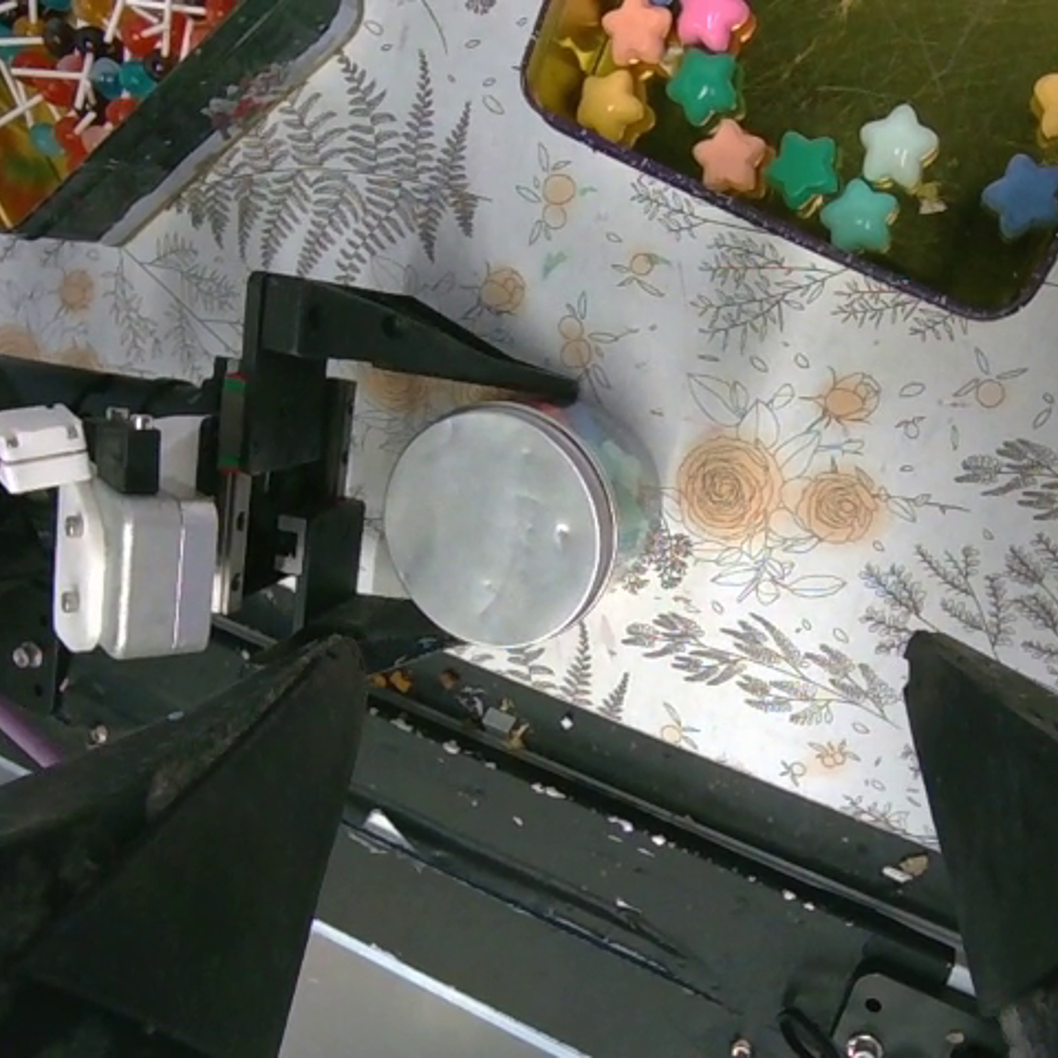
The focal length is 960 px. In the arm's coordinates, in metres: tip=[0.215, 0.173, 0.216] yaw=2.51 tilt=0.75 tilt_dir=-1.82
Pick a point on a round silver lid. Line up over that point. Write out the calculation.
Round silver lid: at (494, 516)
Going straight down, the gripper lands at: (831, 483)
Error right in the image ≈ -0.103 m
Error up in the image ≈ -0.007 m
Image right, in the arm's axes = (cos(yaw), sin(yaw)) = (cos(2.51), sin(2.51)) = (-0.807, 0.590)
Image up, in the arm's axes = (-sin(yaw), cos(yaw)) = (-0.590, -0.807)
Move = error right · image right + error up · image up = -0.103 · (-0.807, 0.590) + (-0.007) · (-0.590, -0.807) = (0.087, -0.055) m
Target = tip + move = (0.215, 0.173) + (0.087, -0.055) = (0.302, 0.118) m
Distance to move = √(0.087² + (-0.055)²) = 0.103 m
Lined up before moving (within 0.02 m)? 0.103 ≥ 0.02, so no
